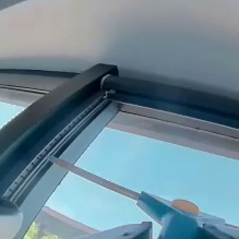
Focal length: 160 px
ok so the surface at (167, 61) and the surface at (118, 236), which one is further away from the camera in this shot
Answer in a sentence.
It's the surface at (167, 61).
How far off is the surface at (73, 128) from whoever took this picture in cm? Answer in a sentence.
It's about 37.9 centimeters away.
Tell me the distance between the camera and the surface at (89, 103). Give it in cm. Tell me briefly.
About 43.1 centimeters.
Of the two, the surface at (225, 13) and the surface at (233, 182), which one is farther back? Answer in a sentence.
The surface at (233, 182) sits farther back.
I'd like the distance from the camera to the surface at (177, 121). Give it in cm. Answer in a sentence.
Its depth is about 43.3 centimeters.
